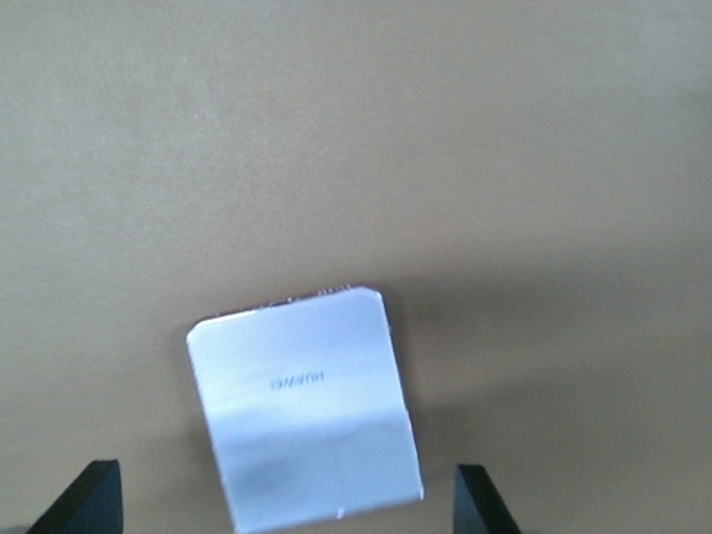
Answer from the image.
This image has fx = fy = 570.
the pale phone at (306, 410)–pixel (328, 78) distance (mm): 126
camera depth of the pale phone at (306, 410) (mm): 209
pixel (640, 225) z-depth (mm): 236
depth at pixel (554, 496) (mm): 241
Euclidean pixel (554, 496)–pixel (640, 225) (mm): 119
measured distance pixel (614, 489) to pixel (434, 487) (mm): 78
